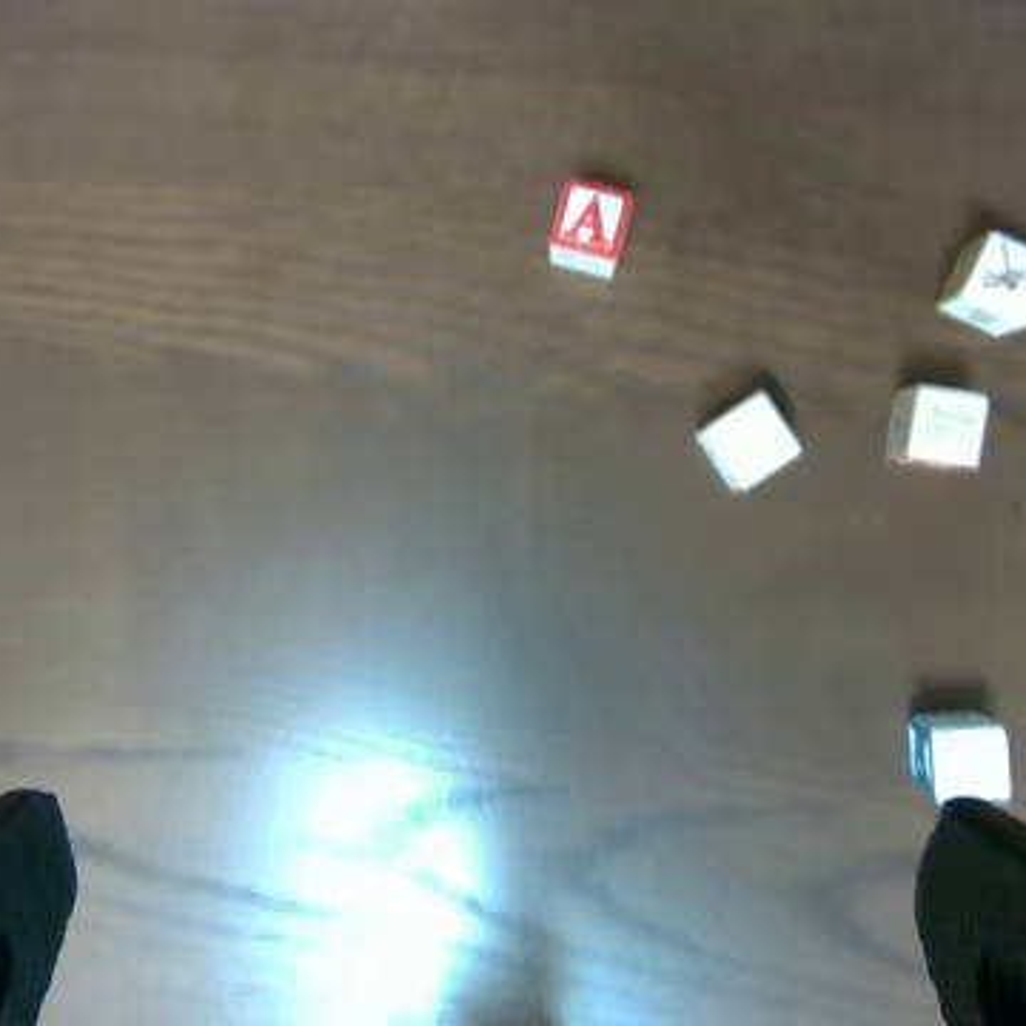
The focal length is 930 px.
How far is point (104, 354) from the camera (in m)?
0.439
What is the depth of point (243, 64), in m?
0.433
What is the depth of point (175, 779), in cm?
43.9
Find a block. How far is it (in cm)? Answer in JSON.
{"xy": [1001, 280], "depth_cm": 38.0}
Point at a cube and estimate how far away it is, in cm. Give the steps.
Position in the image: (939, 414)
Edge pixels: (933, 466), (942, 384)
Size in pixels = √((942 - 933)² + (466 - 384)²) = 82 px
Actual size ≈ 3.4 cm
Distance = focal length · actual size / size in pixels = 930 · 3.4 / 82 = 38.6 cm
